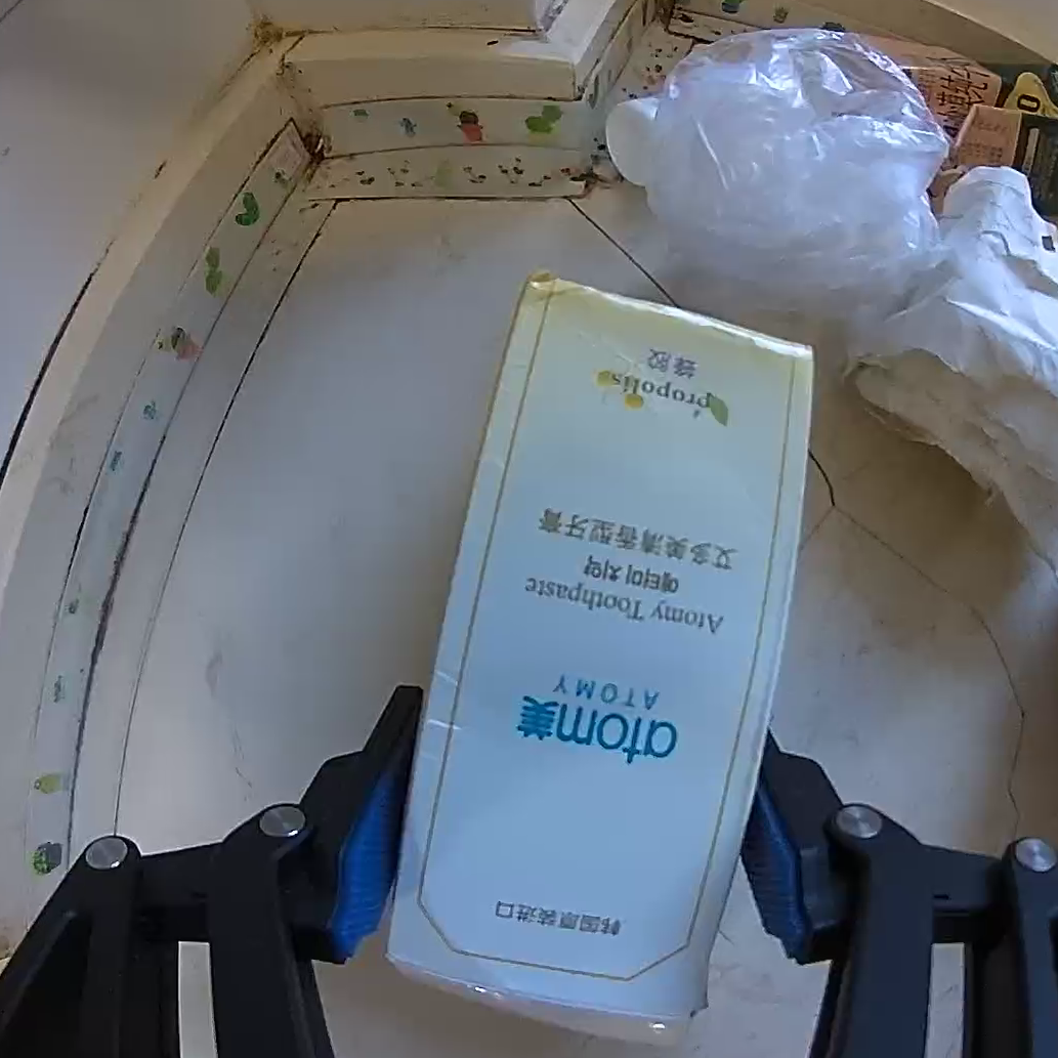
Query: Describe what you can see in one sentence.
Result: A black gripper with blue pads is around an upside-down Atomy toothpaste box over a pale, cracked surface, with a plastic bag, crumpled white material and some small boxes at the upper right.
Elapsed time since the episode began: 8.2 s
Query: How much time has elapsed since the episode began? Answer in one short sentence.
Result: 8.2 seconds have elapsed since the episode began.
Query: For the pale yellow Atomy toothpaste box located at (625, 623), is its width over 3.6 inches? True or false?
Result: false
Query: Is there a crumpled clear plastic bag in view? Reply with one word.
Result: Yes
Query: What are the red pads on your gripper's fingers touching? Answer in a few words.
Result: The pads are blue, not red; they're beside a toothpaste box.
